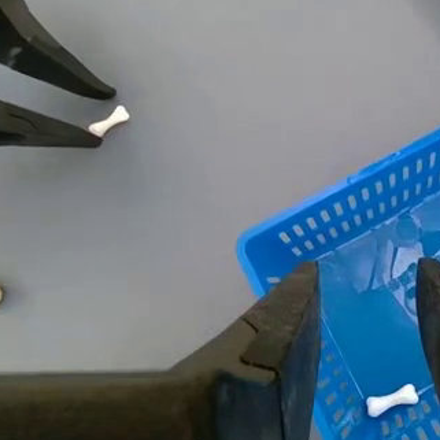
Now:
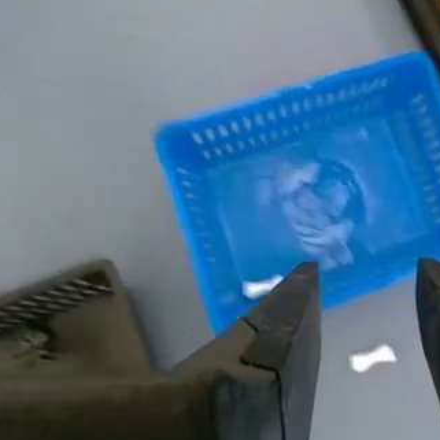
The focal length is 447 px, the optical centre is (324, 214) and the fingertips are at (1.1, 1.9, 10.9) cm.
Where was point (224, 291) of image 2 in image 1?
[341, 413]
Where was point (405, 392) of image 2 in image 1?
out of view
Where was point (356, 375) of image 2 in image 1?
out of view
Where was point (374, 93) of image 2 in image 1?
out of view
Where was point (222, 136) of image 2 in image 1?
[312, 228]
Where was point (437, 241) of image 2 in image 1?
out of view
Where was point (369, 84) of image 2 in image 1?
out of view
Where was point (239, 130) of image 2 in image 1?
[329, 218]
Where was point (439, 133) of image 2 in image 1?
out of view
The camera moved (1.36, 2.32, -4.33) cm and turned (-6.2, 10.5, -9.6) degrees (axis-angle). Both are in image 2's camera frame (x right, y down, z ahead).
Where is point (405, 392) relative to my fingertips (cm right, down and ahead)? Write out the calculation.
In image 1: out of view, so can't triangulate
Depth: about 27.1 cm
Right of the camera = (x - centre x) * depth / focal length = (405 - 324) * 27.1 / 447 = 4.9 cm
Down from the camera = (y - centre y) * depth / focal length = (392 - 214) * 27.1 / 447 = 10.8 cm
From the fingertips = (right, down, depth) - fingertips = (4.9, 10.8, 27.1) - (1.1, 1.9, 10.9) = (3.8, 8.9, 16.2) cm
Between the fingers? no
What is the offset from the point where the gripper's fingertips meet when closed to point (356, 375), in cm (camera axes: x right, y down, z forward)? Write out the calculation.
In image 1: out of view, so can't triangulate
Depth: about 26.9 cm
Right of the camera = (x - centre x) * depth / focal length = (356 - 324) * 26.9 / 447 = 1.9 cm
Down from the camera = (y - centre y) * depth / focal length = (375 - 214) * 26.9 / 447 = 9.7 cm
From the fingertips = (right, down, depth) - fingertips = (1.9, 9.7, 26.9) - (1.1, 1.9, 10.9) = (0.8, 7.8, 16.0) cm
Between the fingers? no
